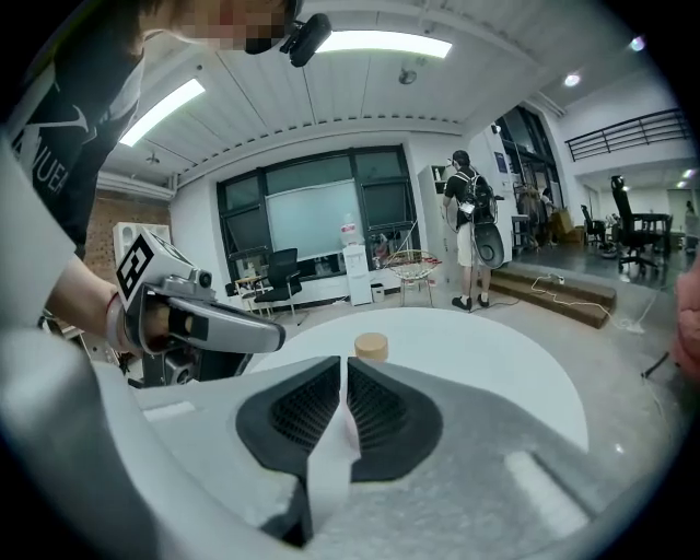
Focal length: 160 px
Query: What distance separates the point at (x=247, y=170) from the camera? (in cm) Use a full sentence.
Result: The point at (x=247, y=170) is at a depth of 260 centimetres.
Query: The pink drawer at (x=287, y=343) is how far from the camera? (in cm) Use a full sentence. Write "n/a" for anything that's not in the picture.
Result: n/a
Query: The point at (x=238, y=176) is how far from the camera? (in cm) Use a full sentence.
Result: The camera depth at the point at (x=238, y=176) is 267 centimetres.
Query: how far away is the person at (x=474, y=234) from the camera in this shot
(in cm) Use a full sentence. Write "n/a" for anything that's not in the picture.
Result: From the lens, the person at (x=474, y=234) is about 143 centimetres away.
